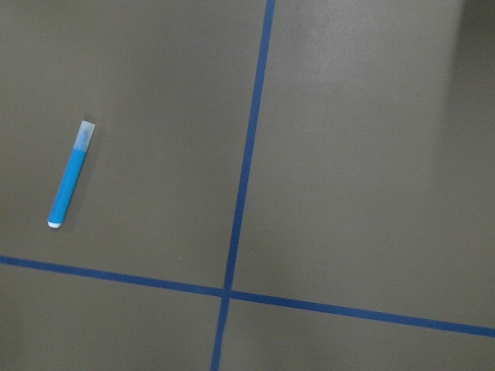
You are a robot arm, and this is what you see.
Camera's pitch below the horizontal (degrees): 86
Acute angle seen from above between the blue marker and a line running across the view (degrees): 70
